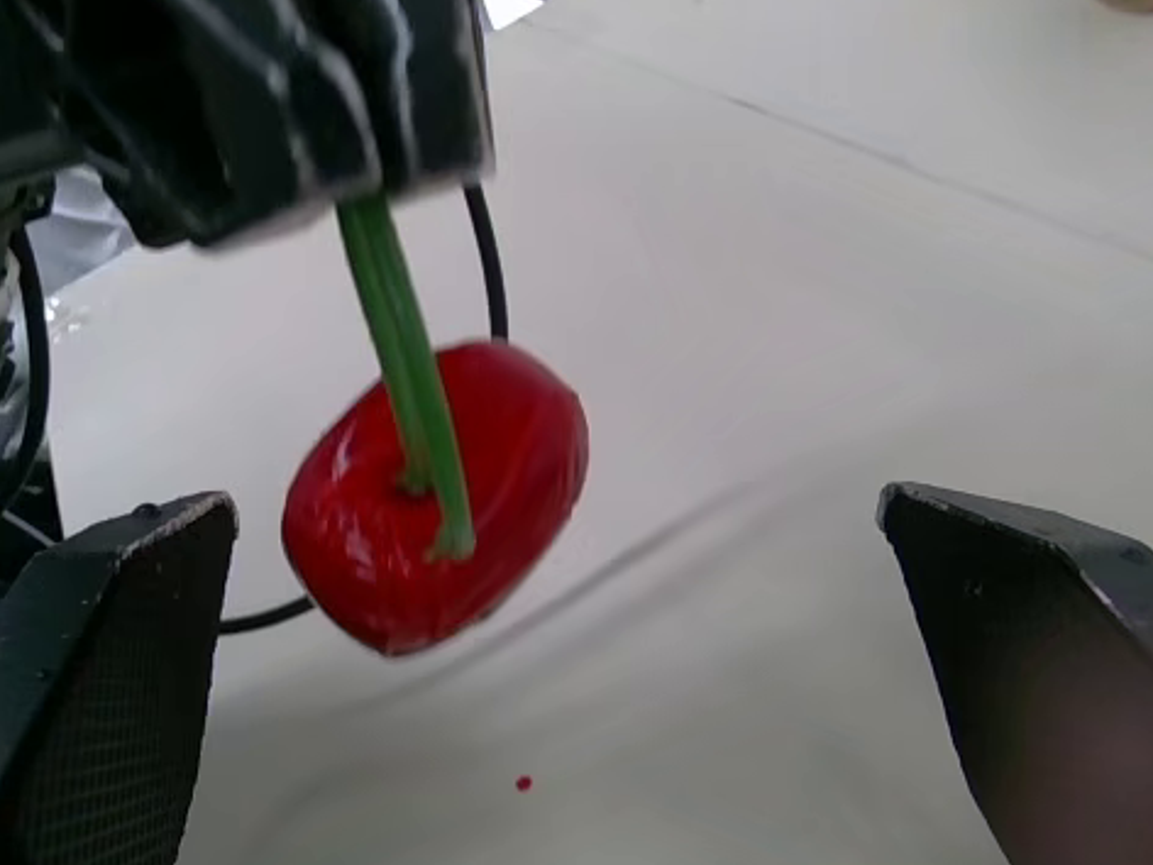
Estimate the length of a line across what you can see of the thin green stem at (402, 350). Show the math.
Real size ≈ 3.2 cm
Edge pixels: (366, 200), (452, 558)
Apparent size = sqrt((452 - 366)^2 + (558 - 200)^2) = 368 px
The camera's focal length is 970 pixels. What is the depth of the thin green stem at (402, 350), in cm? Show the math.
Depth = focal length * real size / apparent size = 970 * 3.2 / 368 = 8.4 cm
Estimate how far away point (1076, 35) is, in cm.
40.9
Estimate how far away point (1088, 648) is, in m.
0.068
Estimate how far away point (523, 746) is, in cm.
27.8
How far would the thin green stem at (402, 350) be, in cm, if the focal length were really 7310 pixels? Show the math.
Depth = focal length * real size / apparent size = 7310 * 3.2 / 368 = 63.6 cm
